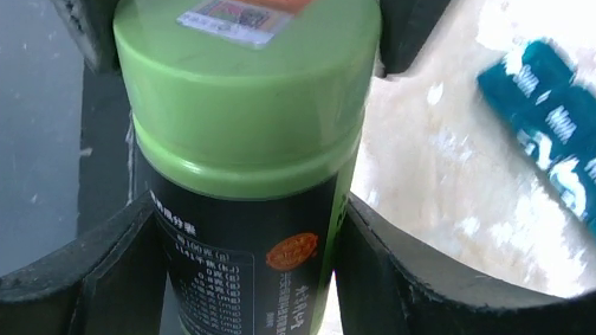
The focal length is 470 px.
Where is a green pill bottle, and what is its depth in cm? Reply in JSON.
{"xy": [248, 47], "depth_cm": 7.5}
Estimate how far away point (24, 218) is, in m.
0.378
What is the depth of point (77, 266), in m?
0.082
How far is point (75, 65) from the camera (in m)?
0.372
